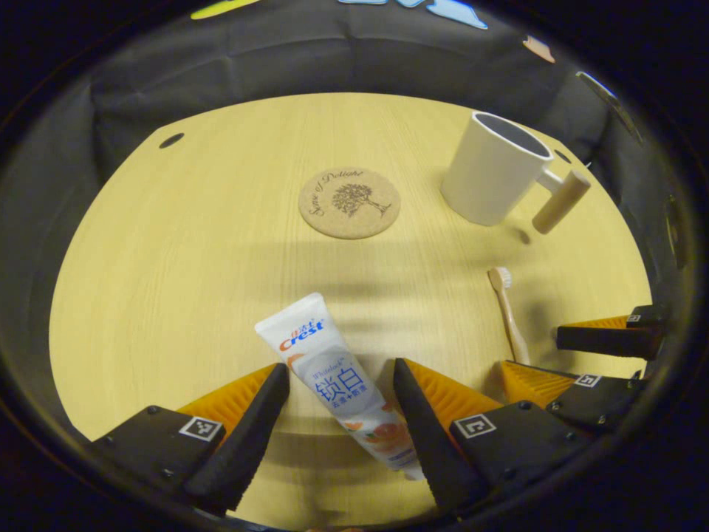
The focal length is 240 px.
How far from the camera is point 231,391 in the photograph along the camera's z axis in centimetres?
9.3

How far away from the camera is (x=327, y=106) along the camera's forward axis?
1.065 ft

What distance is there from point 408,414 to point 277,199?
220mm

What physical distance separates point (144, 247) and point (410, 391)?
282 mm

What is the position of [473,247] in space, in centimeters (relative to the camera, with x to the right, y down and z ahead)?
(10.8, -1.9, 19.3)

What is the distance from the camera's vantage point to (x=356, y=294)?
0.548 ft

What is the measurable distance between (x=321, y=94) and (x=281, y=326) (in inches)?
20.01

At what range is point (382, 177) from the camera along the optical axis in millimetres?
222

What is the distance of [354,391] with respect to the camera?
12.3 cm

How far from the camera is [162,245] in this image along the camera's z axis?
175 mm

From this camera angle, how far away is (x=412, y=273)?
0.178 metres

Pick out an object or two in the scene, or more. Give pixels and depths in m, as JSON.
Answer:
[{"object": "coaster", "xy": [349, 202], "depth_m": 0.202}, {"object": "toothpaste", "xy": [339, 380], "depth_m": 0.125}]

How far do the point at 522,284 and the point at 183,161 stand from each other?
0.460 meters

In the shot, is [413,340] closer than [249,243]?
Yes

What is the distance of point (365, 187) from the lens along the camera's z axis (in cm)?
21.3

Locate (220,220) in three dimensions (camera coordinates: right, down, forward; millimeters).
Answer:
(-126, -50, 191)

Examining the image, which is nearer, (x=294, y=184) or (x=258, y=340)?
(x=258, y=340)

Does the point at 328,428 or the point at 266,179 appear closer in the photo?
the point at 328,428
